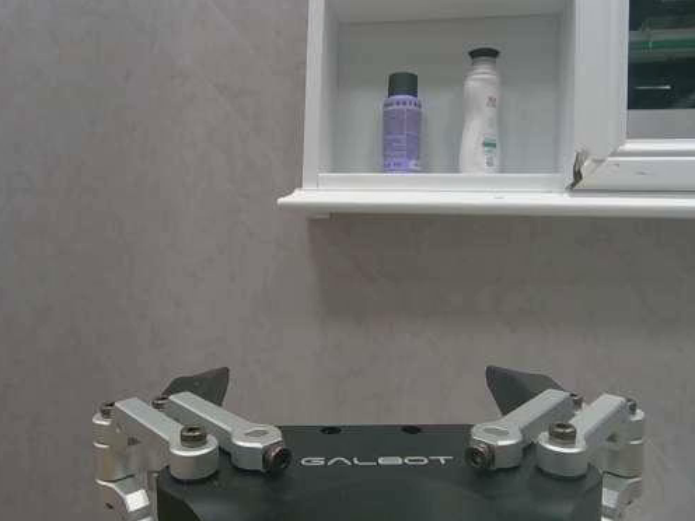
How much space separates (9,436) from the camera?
0.78 metres

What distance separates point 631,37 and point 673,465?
1.539ft

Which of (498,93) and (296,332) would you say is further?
(296,332)

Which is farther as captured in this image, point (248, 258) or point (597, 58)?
point (248, 258)

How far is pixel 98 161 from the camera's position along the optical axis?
75.2 cm

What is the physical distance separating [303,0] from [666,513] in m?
0.75

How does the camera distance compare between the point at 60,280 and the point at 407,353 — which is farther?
the point at 60,280

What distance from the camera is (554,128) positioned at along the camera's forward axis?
0.64 m

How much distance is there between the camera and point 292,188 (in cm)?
70.5

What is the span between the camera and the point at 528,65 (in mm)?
646

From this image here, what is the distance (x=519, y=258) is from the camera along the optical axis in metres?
0.65

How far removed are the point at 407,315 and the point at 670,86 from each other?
1.224 ft

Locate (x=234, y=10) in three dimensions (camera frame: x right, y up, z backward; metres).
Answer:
(-0.150, 0.334, -0.716)

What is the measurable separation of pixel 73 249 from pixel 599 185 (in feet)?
2.21

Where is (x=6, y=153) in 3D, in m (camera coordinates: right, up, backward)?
(-0.501, 0.158, -0.778)

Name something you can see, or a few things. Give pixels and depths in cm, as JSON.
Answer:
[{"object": "cabinet", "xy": [440, 193], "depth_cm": 56.4}]

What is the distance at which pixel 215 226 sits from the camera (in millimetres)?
721

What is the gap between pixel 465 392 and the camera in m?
0.66
